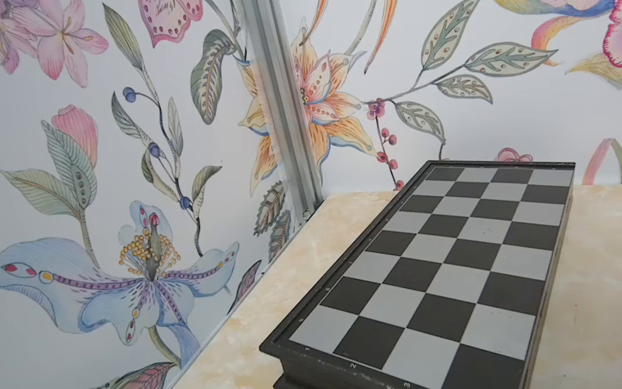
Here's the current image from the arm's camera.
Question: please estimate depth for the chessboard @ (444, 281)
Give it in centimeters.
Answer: 27.4 cm

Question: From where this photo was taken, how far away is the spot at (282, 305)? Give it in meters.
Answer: 0.361 m

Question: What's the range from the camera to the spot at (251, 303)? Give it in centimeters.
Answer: 37.2 cm

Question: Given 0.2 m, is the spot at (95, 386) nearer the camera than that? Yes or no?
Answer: no

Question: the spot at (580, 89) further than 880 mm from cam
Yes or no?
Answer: no

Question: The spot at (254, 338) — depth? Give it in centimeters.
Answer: 32.8 cm

